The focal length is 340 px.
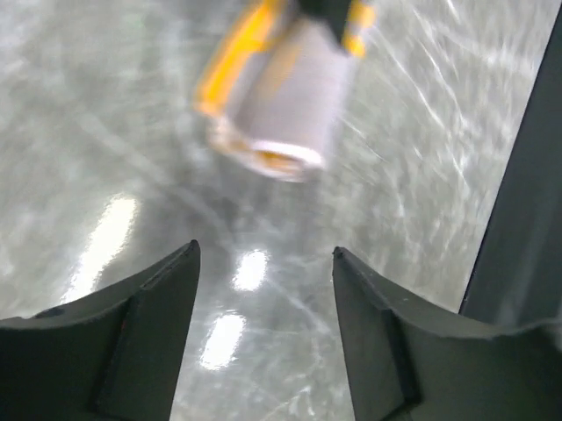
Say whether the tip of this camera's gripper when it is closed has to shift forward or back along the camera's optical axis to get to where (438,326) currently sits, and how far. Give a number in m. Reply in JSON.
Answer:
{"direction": "back", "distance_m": 0.082}

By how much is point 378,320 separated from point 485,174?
293mm

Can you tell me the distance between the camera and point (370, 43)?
0.28 m

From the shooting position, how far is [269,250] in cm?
25.3

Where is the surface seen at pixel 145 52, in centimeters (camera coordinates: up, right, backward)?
(10.6, -8.9, -22.5)

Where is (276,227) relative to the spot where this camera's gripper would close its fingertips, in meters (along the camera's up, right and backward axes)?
(0.007, 0.003, -0.105)

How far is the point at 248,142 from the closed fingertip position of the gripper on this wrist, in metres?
0.09

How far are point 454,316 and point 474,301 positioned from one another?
27.7cm

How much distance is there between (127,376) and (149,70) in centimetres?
20.3

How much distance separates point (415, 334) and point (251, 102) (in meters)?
0.19

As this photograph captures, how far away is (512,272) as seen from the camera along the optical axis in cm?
32.3

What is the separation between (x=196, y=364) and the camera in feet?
0.78

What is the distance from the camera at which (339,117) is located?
269mm

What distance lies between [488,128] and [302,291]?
23.1 centimetres

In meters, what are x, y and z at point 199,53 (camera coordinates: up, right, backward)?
(0.110, -0.055, -0.236)

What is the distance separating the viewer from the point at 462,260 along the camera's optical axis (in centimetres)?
30.9

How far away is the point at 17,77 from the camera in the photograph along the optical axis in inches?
8.02

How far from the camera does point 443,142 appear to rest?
0.30 m

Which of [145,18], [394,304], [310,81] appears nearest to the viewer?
[394,304]

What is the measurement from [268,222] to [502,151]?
0.24 m

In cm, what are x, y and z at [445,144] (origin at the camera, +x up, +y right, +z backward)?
(6.0, 14.6, -30.1)

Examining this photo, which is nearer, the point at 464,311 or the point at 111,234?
the point at 111,234

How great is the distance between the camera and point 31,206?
0.678 feet

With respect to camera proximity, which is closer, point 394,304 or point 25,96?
point 394,304

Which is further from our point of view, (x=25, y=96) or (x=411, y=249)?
(x=411, y=249)

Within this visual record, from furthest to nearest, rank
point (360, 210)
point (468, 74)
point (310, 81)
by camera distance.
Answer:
point (468, 74) > point (360, 210) > point (310, 81)

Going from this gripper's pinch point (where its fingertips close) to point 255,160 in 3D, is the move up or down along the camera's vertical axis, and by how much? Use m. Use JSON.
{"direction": "up", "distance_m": 0.052}
